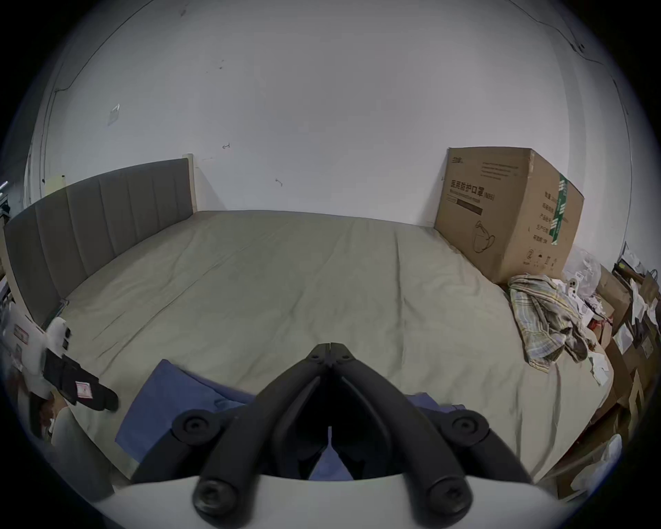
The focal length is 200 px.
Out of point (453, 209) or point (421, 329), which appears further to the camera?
point (453, 209)

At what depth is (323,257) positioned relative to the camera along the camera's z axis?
58.8 cm

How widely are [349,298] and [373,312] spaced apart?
6.3 cm

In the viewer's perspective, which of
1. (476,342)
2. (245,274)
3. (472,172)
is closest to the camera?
(476,342)

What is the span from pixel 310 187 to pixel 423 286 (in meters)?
0.792

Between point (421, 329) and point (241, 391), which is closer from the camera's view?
point (241, 391)

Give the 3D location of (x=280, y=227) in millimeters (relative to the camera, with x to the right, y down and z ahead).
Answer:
(-210, -159, 804)

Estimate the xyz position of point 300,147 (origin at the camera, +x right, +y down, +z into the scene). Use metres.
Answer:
(-0.157, -0.612, 0.900)

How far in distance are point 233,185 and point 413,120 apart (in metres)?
1.075

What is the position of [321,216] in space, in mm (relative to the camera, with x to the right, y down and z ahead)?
(-48, -253, 1001)

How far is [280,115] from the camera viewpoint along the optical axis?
81.0 centimetres

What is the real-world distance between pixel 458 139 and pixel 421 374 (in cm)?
119.8

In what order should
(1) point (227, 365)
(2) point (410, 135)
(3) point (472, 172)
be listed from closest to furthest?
(1) point (227, 365) < (3) point (472, 172) < (2) point (410, 135)

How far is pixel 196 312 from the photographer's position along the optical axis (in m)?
0.330

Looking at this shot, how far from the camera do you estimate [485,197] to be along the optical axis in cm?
59.8

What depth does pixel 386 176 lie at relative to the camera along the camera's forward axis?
95.9cm

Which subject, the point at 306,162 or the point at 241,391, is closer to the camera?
the point at 241,391

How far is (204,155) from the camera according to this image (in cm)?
89.7

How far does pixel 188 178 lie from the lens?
0.910 m

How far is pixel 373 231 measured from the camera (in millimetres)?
855

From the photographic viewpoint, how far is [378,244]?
0.713 m

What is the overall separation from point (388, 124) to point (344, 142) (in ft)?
0.829

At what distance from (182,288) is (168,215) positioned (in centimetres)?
72.5
